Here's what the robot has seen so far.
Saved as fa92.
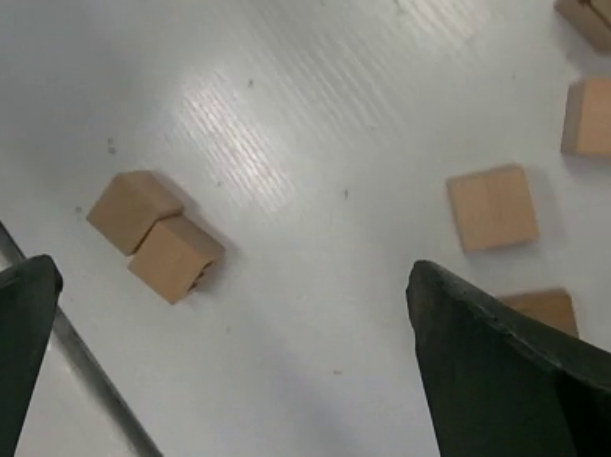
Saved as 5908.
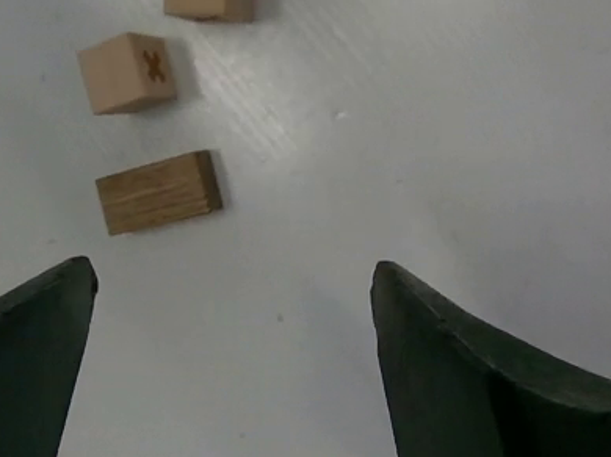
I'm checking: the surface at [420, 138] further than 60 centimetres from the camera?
nope

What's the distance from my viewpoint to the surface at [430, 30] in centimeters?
24.9 centimetres

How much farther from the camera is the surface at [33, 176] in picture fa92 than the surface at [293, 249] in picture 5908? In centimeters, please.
4.6 centimetres

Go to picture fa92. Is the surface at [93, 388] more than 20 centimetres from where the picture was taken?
yep

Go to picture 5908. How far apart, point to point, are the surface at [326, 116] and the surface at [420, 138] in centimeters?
4.1 centimetres

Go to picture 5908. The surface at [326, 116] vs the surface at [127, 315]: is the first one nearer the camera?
yep

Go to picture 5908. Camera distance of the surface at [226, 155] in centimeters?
28.8 centimetres

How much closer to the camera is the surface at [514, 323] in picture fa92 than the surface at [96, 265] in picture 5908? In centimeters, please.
21.8 centimetres

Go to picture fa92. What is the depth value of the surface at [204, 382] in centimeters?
32.7 centimetres

